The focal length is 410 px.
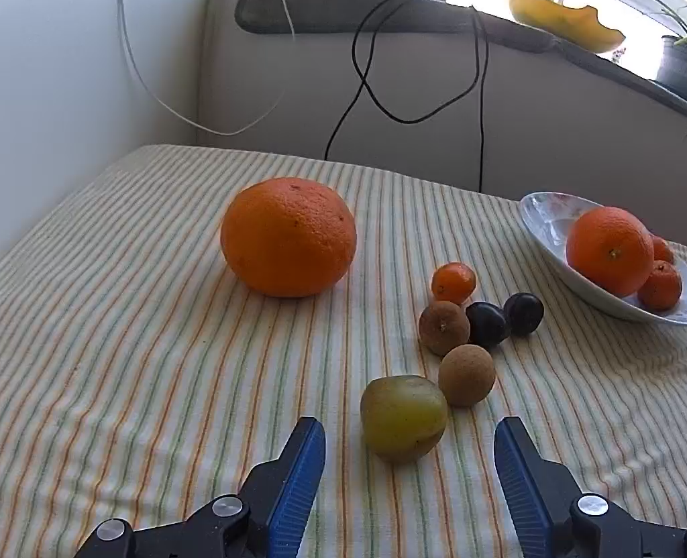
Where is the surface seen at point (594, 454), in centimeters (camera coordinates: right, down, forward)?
(11.3, 8.0, 15.0)

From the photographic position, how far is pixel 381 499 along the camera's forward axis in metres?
0.132

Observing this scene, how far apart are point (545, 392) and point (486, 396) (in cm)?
4.1

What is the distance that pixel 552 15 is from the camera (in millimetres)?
433

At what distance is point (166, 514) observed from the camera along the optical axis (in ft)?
0.382

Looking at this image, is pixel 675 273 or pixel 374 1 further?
pixel 374 1

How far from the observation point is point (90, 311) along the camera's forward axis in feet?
0.630

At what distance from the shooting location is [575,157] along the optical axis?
52.7 cm

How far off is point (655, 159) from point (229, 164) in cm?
61.6

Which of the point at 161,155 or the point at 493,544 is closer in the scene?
the point at 493,544

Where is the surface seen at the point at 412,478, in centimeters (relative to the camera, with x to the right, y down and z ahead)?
(2.4, 7.5, 14.0)

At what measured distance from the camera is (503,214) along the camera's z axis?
1.151 ft

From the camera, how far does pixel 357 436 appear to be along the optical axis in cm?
15.5

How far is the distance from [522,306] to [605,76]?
47.4 cm

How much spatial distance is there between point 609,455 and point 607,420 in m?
0.023

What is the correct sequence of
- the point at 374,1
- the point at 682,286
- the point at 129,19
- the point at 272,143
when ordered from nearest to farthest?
the point at 682,286
the point at 129,19
the point at 374,1
the point at 272,143

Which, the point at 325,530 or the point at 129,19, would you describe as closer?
the point at 325,530

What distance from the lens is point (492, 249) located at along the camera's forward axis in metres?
0.296

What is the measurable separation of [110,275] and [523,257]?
0.948ft

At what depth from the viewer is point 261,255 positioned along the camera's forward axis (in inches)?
7.77

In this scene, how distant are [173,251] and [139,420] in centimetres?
12.4

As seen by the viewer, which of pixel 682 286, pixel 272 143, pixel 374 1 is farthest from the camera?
pixel 272 143

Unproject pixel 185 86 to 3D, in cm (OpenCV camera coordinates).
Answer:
(-22.1, -26.1, 48.6)
